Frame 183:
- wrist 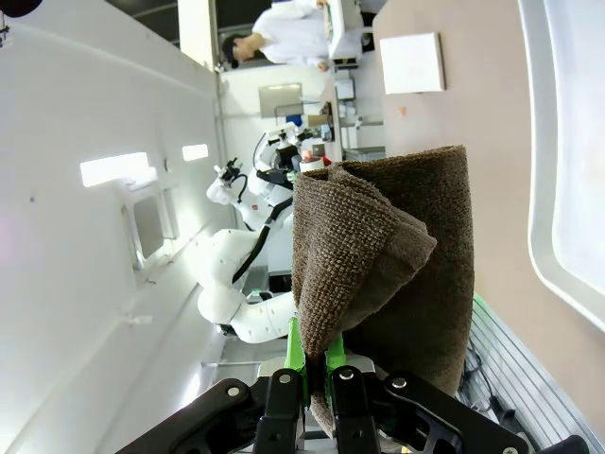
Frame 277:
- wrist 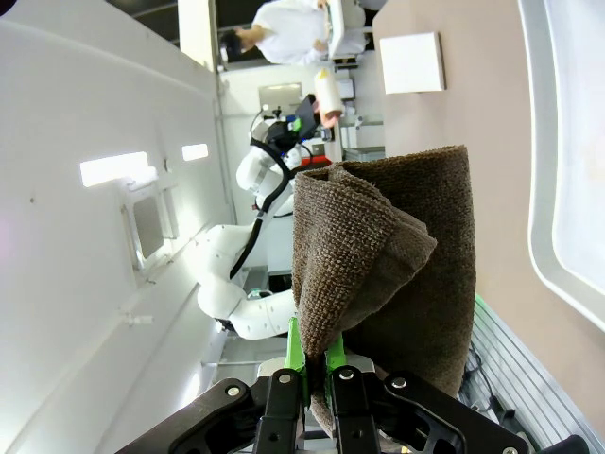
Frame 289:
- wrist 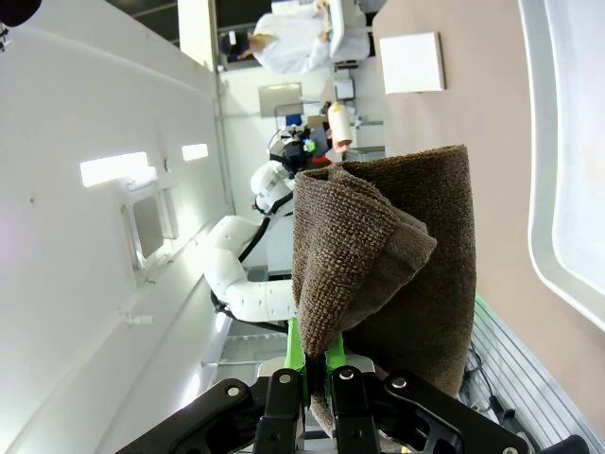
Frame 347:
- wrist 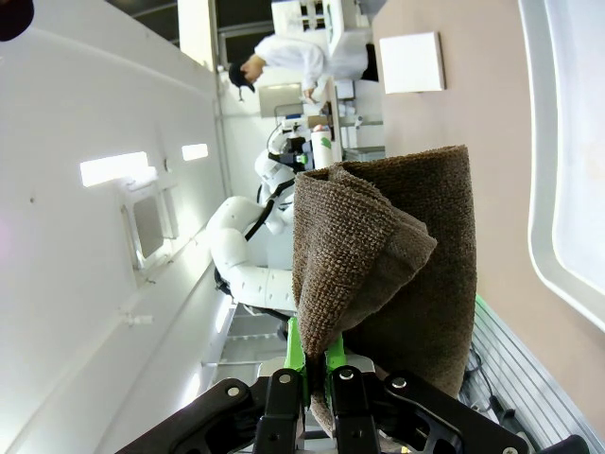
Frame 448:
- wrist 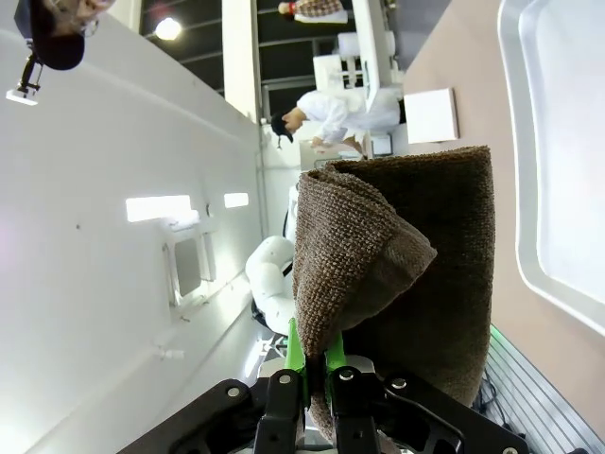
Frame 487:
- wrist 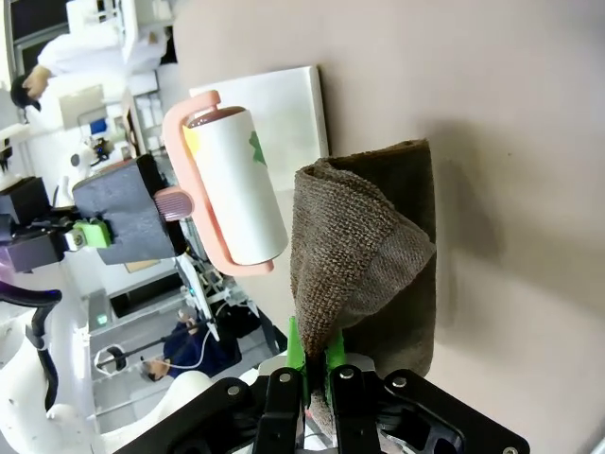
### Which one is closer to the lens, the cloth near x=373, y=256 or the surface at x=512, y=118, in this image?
The cloth near x=373, y=256.

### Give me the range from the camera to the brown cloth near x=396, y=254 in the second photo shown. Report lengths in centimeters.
~11 centimetres.

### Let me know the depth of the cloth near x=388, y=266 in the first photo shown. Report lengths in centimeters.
~11 centimetres.

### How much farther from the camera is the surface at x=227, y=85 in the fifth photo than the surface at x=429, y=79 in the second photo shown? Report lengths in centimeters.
482 centimetres.

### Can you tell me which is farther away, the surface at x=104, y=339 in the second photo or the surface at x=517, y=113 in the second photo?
The surface at x=104, y=339 in the second photo.

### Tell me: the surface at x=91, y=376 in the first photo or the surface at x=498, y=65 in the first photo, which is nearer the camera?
The surface at x=498, y=65 in the first photo.

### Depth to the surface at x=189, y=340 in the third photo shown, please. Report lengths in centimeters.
~354 centimetres.

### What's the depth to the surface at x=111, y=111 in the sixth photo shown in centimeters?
~420 centimetres.

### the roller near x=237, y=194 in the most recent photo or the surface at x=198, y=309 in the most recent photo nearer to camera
The roller near x=237, y=194 in the most recent photo.

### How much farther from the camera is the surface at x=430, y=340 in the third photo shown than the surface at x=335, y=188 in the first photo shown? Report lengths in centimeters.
3 centimetres.

